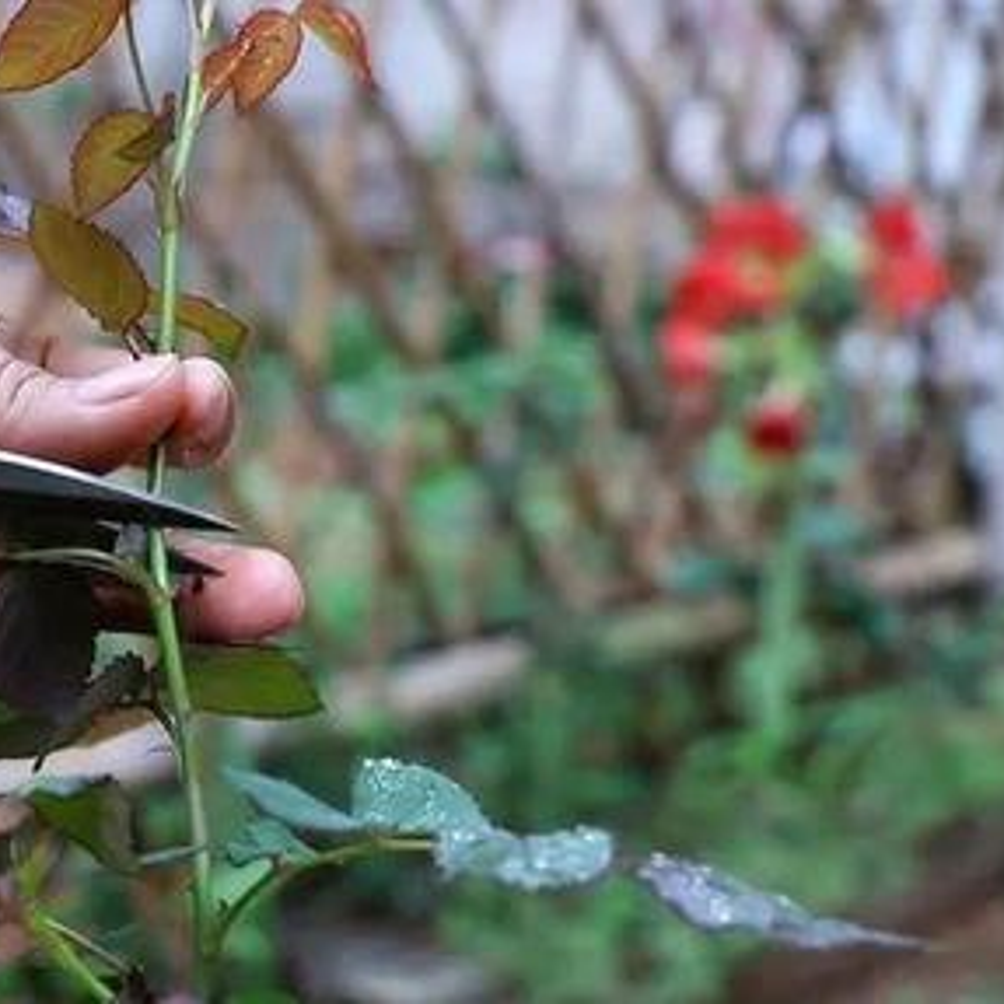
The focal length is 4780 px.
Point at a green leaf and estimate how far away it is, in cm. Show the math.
Pixel: (753, 907)
Endpoints: (641, 876), (925, 946)
Span in pixels = √((925 − 641)² + (946 − 876)²) = 292 px
Real span ≈ 4.5 cm
Distance from the camera = focal length × real span / span in pixels = 4780 × 4.5 / 292 = 73.7 cm
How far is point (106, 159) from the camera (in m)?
0.788
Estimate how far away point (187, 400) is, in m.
0.804
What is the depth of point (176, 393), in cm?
80.3
